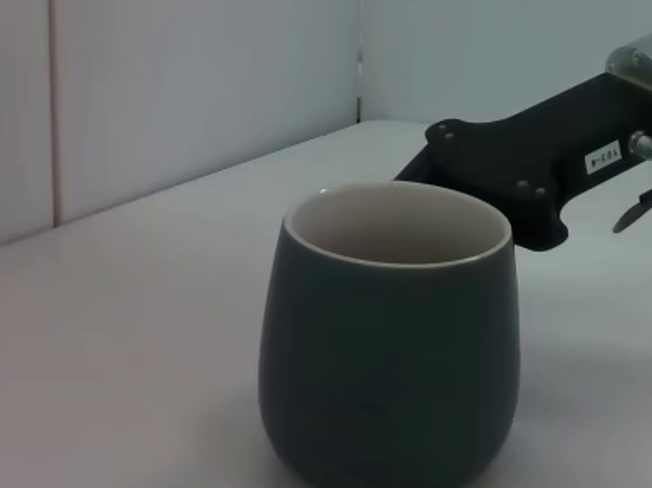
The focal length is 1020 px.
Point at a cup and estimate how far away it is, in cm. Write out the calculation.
Pixel: (391, 351)
Opposite edges: (262, 342), (518, 342)
Size in the image = 518 - 262 = 256 px
Real size ≈ 8.9 cm
Depth = focal length × real size / size in the image = 1020 × 8.9 / 256 = 35.5 cm
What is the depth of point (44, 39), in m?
0.598
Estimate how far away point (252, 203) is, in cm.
69.5
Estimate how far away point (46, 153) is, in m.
0.613
